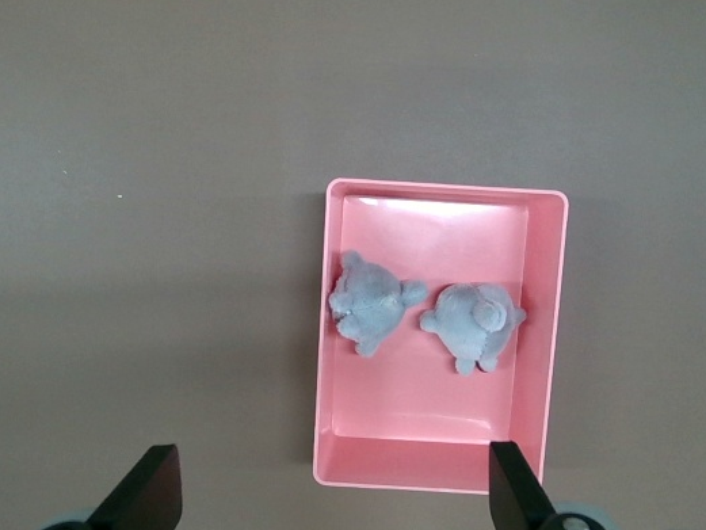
By my estimate, pixel [27, 308] is 0.65 metres from the camera.
The camera sees pixel [267, 469] at a depth of 0.66 metres.
Pixel [591, 523] appears at a camera distance of 0.10 metres.
Measured in 3D, the distance from pixel [367, 262] to pixel [267, 469] is 0.29 metres.
Pixel [367, 262] lies at roughly 0.62 metres from the camera.
